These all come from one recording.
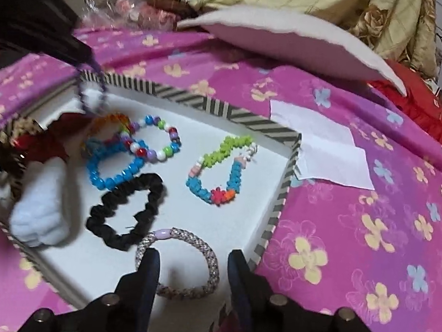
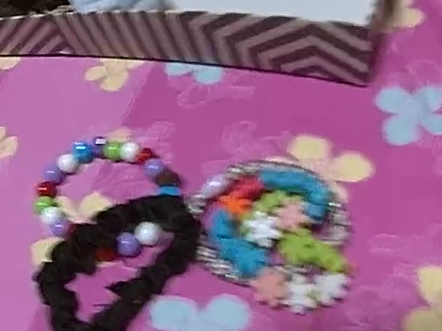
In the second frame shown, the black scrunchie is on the left.
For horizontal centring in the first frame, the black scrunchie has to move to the right.
